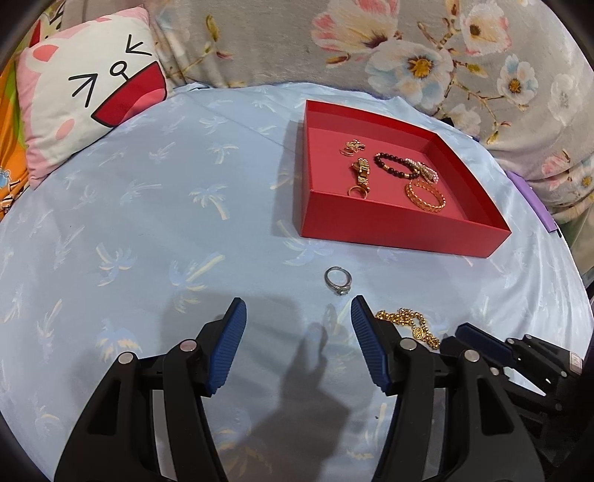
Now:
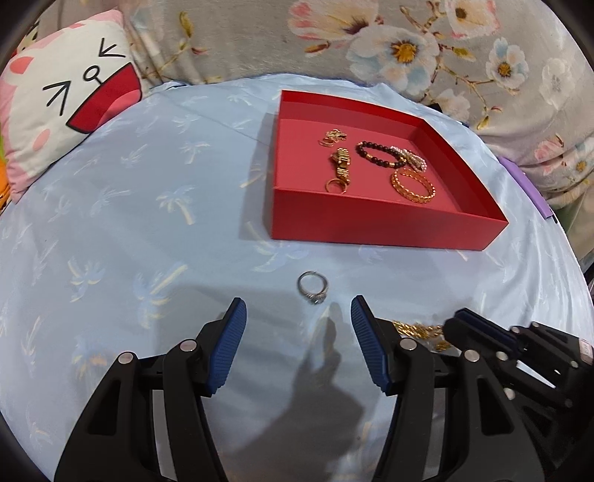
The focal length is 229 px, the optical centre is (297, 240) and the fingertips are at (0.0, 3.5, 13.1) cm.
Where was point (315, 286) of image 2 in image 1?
[340, 280]
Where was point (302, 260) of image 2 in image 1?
[329, 257]
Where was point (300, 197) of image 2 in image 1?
[327, 200]
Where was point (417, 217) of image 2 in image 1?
[429, 224]
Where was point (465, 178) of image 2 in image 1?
[473, 191]
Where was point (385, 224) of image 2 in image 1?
[402, 228]
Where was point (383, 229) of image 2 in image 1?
[399, 232]
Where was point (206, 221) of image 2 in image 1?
[238, 218]
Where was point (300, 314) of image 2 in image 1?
[327, 304]
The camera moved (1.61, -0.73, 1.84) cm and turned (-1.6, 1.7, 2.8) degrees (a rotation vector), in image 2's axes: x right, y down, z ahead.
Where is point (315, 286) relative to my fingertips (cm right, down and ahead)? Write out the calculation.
Same point in image 1: (340, 280)
Lens distortion: small
With the camera's turn undone = (340, 280) rotated by (1.6, -1.7, -2.8) degrees = (335, 271)
Parallax in x = 335 - 315 = 20 px
Pixels from centre = 335 - 297 = 38 px
Depth = (focal length · move right - pixels from centre · move ahead) / parallax = (229 · 1.61 - 38 · 1.84) / 20 = (368.69 - 69.92) / 20 = 298.77 / 20 = 14.9 cm
Right of the camera = (x - centre x) · depth / focal length = (315 - 297) · 14.9 / 229 = 1.2 cm
Down from the camera = (y - centre y) · depth / focal length = (286 - 240) · 14.9 / 229 = 3.0 cm
From the fingertips = (right, down, depth) - fingertips = (1.2, 3.0, 14.9) - (0.0, 3.5, 13.1) = (1.2, -0.5, 1.8) cm
Between the fingers? no
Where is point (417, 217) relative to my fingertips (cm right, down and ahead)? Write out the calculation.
Same point in image 1: (429, 224)
Lens distortion: too large to triangulate
Estimated depth ≈ 15.5 cm
Right of the camera ≈ 9.1 cm
Down from the camera ≈ -1.7 cm
From the fingertips = (right, down, depth) - fingertips = (9.1, -1.7, 15.5) - (0.0, 3.5, 13.1) = (9.1, -5.2, 2.4) cm
Between the fingers? no
